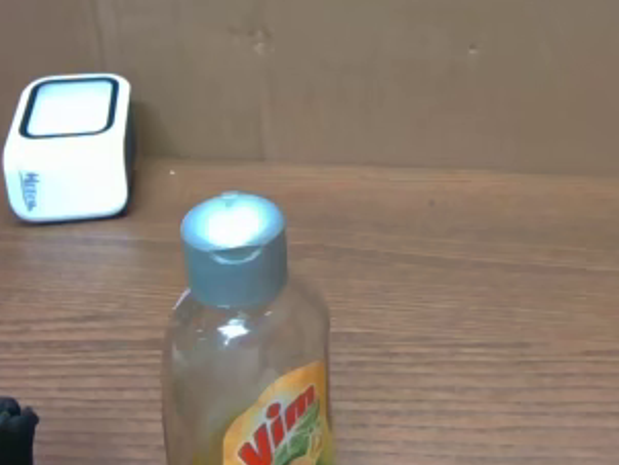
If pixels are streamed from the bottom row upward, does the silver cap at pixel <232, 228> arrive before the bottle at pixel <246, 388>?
No.
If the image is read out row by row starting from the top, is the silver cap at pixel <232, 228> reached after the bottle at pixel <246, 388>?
No.
